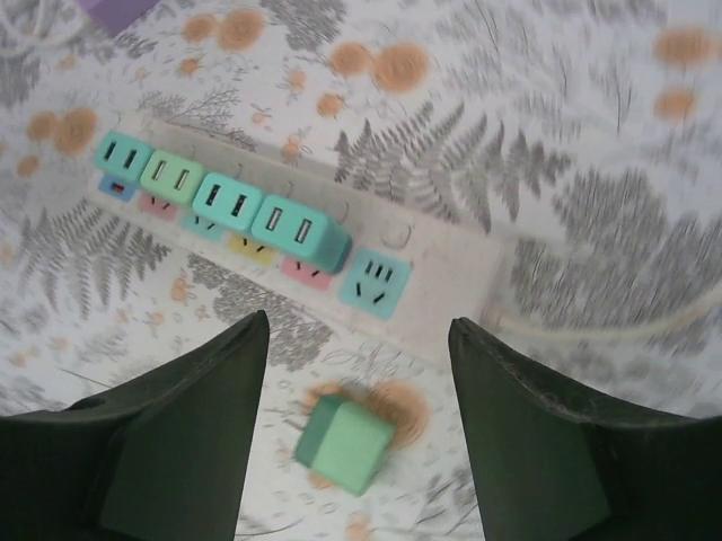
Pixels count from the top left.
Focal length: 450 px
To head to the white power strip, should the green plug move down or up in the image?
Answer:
up
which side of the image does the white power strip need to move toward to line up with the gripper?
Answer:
left
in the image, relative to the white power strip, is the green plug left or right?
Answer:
left
